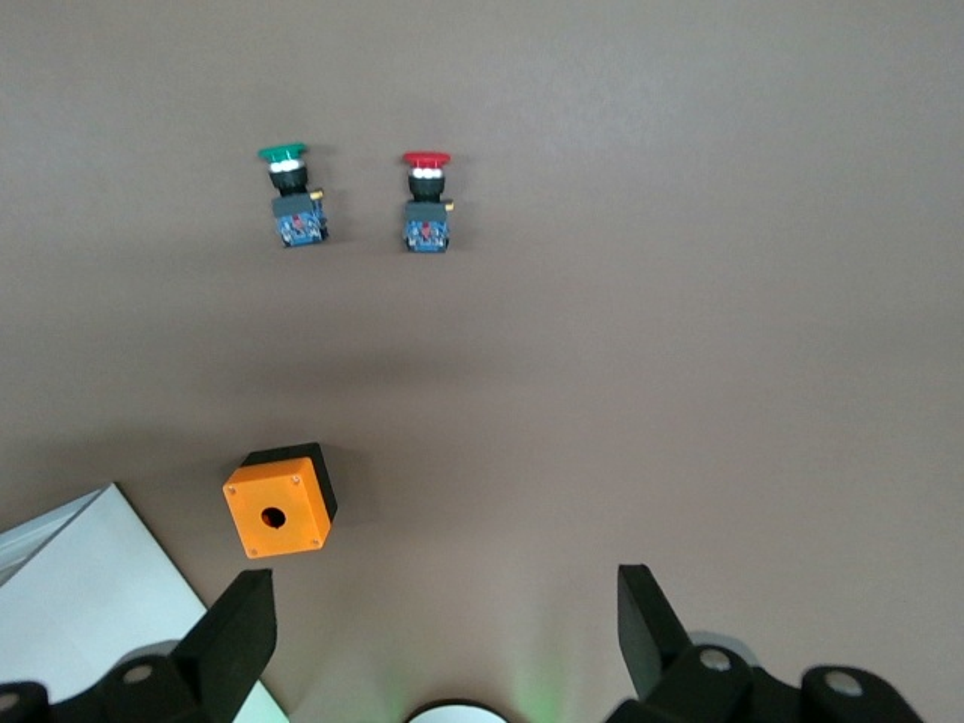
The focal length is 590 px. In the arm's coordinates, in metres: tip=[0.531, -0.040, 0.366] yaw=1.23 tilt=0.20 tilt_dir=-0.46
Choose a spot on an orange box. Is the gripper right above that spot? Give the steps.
Orange box: at (279, 496)
Going straight down, the gripper lands at: (479, 302)
Offset right in the image ≈ -0.176 m
Offset up in the image ≈ -0.160 m
Image right, in the arm's axes = (cos(yaw), sin(yaw)) = (cos(1.23), sin(1.23)) = (0.334, 0.942)
Image up, in the arm's axes = (-sin(yaw), cos(yaw)) = (-0.942, 0.334)
Move = offset right × image right + offset up × image up = -0.176 × (0.334, 0.942) + (-0.160) × (-0.942, 0.334) = (0.092, -0.219) m
Target = tip + move = (0.531, -0.040) + (0.092, -0.219) = (0.623, -0.259) m
Length of the move = √(0.092² + (-0.219)²) = 0.238 m
Lined up (within 0.02 m)? 0.238 ≥ 0.02, so no
